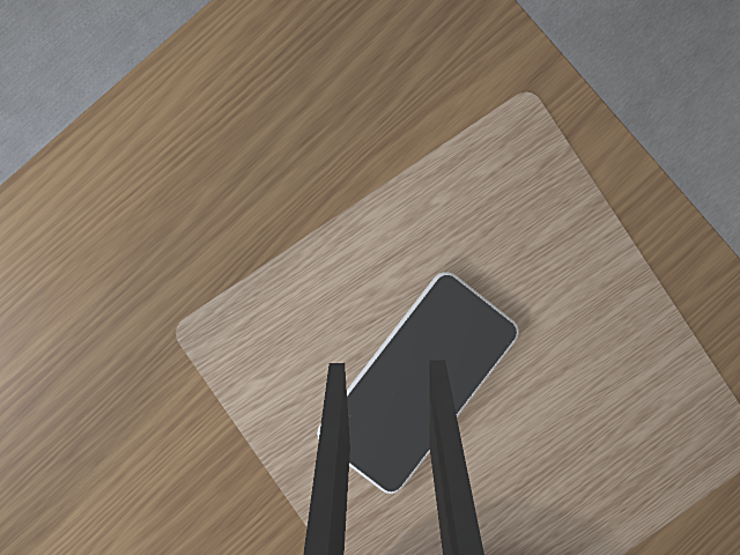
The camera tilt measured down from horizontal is 87 degrees.
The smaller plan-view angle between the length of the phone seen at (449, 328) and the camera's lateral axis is 52 degrees.
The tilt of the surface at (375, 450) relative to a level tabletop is 0 degrees.
